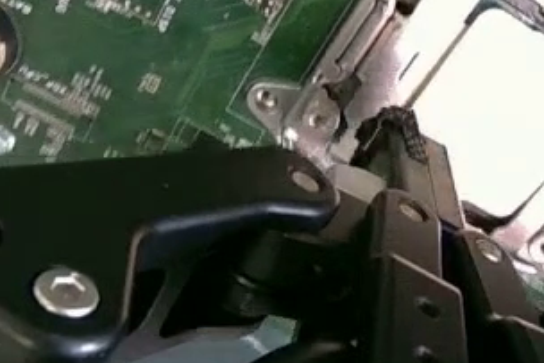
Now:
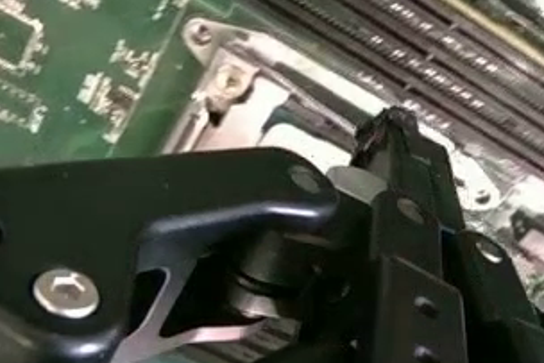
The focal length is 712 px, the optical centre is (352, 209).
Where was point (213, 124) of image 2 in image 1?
[401, 13]
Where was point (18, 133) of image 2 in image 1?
[142, 32]
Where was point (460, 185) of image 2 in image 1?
out of view
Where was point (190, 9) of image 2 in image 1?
out of view
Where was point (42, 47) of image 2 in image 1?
out of view
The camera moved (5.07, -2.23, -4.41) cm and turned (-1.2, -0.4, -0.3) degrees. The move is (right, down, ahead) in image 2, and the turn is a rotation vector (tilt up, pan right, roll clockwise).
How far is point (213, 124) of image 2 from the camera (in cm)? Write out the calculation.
Match in image 1: (401, 13)
Lens distortion: small
Corrected for the turn = (401, 13) rotated by (1.2, 0.4, 0.3) degrees = (407, -3)
Parallax in x = 407 - 213 = 194 px
Pixels from centre = 407 - 352 = 55 px
Depth = (focal length × move right - pixels from centre × move ahead) / parallax = (712 × 5.07 - 55 × (-4.41)) / 194 = (3609.84 - (-242.55)) / 194 = 3852.39 / 194 = 19.9 cm
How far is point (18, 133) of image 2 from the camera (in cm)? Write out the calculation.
Match in image 1: (142, 32)
Lens distortion: small
Corrected for the turn = (142, 32) rotated by (1.2, 0.4, 0.3) degrees = (147, 15)
Parallax in x = 147 - 18 = 129 px
Pixels from centre = 147 - 352 = -205 px
Depth = (focal length × move right - pixels from centre × move ahead) / parallax = (712 × 5.07 - (-205) × (-4.41)) / 129 = (3609.84 - 904.05) / 129 = 2705.79 / 129 = 21.0 cm
